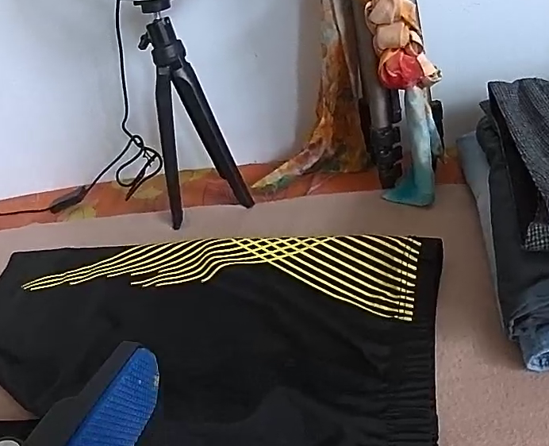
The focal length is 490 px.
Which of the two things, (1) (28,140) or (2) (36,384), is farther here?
(1) (28,140)

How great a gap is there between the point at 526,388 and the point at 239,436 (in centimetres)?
18.4

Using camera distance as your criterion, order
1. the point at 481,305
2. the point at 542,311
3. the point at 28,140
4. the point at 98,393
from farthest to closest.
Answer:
1. the point at 28,140
2. the point at 481,305
3. the point at 542,311
4. the point at 98,393

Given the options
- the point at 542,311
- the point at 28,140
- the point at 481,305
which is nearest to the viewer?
the point at 542,311

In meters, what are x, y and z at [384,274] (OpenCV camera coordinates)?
(0.083, 0.039, 0.362)

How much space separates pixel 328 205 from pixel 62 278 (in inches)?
11.77

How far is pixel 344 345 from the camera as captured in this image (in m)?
0.325

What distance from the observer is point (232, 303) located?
38.7cm

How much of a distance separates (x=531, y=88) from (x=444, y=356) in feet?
0.792

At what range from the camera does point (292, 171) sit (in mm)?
545

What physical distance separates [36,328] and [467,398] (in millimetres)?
377

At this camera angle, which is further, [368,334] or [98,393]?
[368,334]

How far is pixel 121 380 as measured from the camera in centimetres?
9.2

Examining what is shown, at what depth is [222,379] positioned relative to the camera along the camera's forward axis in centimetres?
32.6

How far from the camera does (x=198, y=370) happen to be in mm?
340

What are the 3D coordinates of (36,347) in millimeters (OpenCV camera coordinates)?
(-220, 112, 397)

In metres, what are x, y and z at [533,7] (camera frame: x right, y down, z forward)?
(0.247, -0.214, 0.394)

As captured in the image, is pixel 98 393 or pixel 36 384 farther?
pixel 36 384

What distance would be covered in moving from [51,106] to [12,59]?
0.313 feet

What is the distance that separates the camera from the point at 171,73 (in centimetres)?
45.2

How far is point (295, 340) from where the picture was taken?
341 millimetres

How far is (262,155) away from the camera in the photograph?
0.569m

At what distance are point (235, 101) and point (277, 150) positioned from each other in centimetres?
7.5
